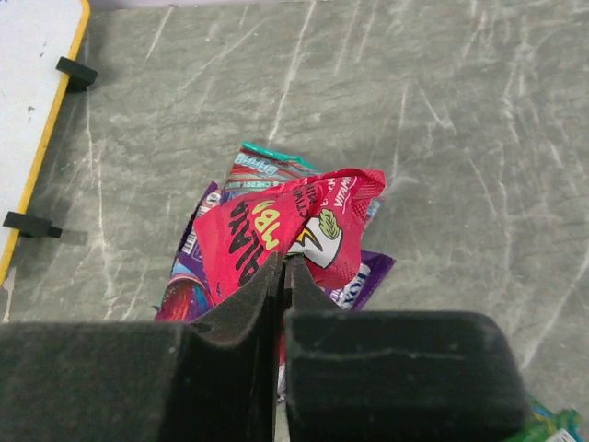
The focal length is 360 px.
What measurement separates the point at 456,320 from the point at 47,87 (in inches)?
15.74

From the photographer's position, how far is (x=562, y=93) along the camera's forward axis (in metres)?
0.334

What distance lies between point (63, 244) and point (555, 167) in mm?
447

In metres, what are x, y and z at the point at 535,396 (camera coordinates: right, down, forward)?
(0.182, 0.139, 0.279)

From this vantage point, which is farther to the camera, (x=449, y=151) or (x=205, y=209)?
(x=449, y=151)

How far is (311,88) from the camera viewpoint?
1.139 ft

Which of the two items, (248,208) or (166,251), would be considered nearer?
(248,208)

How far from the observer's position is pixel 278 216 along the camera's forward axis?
0.156 m

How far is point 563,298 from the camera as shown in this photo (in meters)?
0.294

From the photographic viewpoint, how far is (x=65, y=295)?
0.315 metres

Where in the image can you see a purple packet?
[366, 273]

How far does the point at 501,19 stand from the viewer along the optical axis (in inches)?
13.94

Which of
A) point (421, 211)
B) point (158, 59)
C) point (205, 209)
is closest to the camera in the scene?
point (205, 209)

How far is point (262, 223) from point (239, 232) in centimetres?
1.3

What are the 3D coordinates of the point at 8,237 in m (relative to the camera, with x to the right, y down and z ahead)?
(-0.239, 0.015, 0.292)

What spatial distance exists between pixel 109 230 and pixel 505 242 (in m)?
0.348

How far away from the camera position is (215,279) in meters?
0.165

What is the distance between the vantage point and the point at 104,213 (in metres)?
0.330
